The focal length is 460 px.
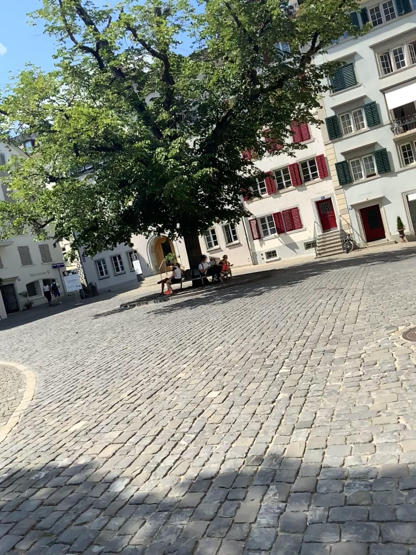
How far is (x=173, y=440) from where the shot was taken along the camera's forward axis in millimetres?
3613

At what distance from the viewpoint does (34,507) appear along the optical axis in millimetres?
3006

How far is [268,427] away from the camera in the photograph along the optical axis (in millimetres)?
3443

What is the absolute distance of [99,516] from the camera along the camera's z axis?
9.06ft

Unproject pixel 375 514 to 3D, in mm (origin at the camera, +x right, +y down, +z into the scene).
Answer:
(786, 1126, 2195)

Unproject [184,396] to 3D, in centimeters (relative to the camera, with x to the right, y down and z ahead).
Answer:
(-24, 120, 461)

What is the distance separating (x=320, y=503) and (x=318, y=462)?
1.41 feet

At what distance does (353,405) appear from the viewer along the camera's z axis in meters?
3.49

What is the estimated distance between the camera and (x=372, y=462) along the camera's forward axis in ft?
8.71

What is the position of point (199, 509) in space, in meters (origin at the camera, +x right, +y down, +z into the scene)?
(-0.05, 1.30, 2.59)

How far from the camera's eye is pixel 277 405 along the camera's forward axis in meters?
3.82

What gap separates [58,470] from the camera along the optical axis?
11.3 feet

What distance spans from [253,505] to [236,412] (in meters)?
1.38

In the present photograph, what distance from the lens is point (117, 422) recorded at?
4285mm
